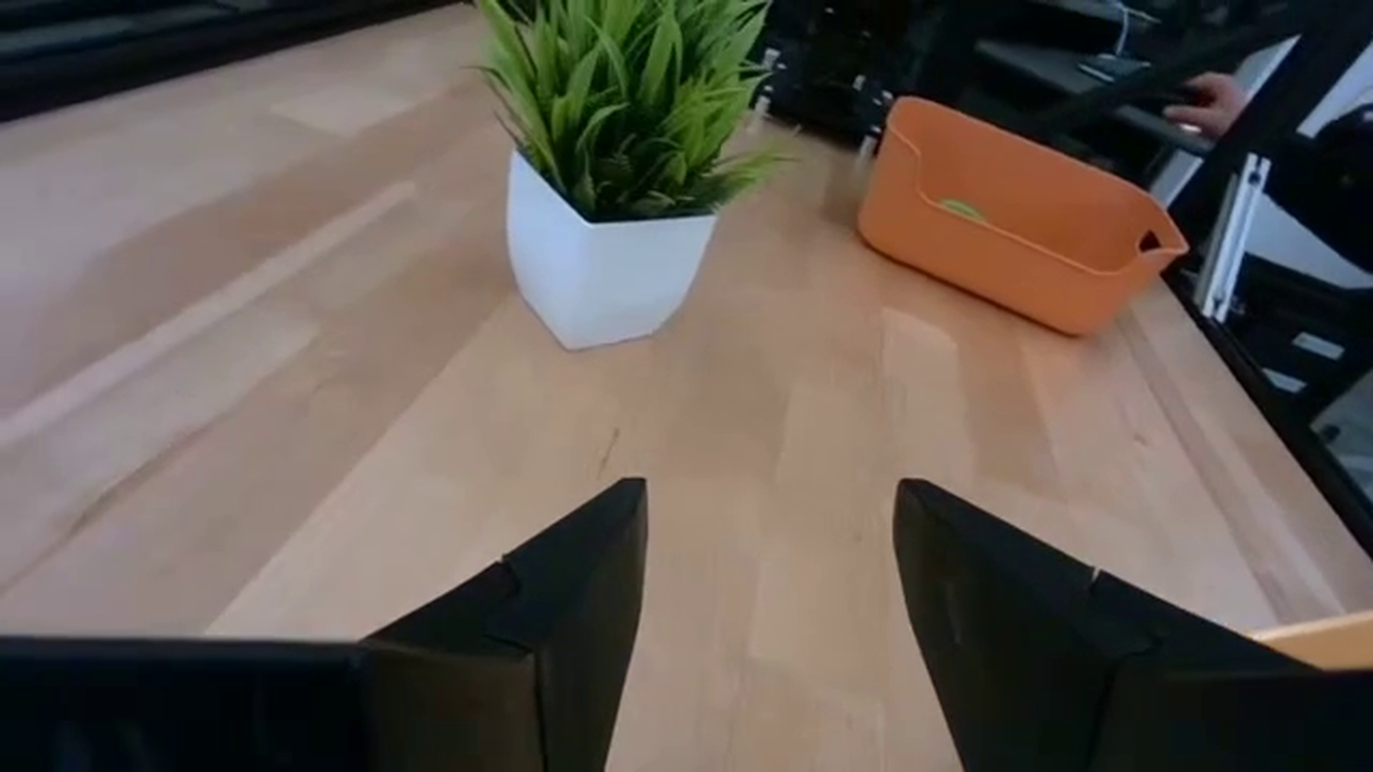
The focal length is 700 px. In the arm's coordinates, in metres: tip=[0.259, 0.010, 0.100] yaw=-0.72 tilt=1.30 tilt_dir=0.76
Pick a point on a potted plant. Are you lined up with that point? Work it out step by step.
Potted plant: pixel (623, 76)
Where the gripper would land, going straight down: below the picture
Offset right in the picture ~ -0.040 m
Offset up in the picture ~ 0.173 m
Picture right, in the arm's axes = (cos(yaw), sin(yaw)) = (cos(-0.72), sin(-0.72)) = (0.752, -0.659)
Picture up, in the arm's axes = (-sin(yaw), cos(yaw)) = (0.659, 0.752)
Move = offset right * picture right + offset up * picture up = -0.040 * (0.752, -0.659) + 0.173 * (0.659, 0.752) = (0.084, 0.156) m
Target = tip + move = (0.259, 0.010) + (0.084, 0.156) = (0.343, 0.166) m
Distance to move = sqrt(0.084**2 + 0.156**2) = 0.177 m
Lined up (within 0.02 m)? 0.177 >= 0.02, so no
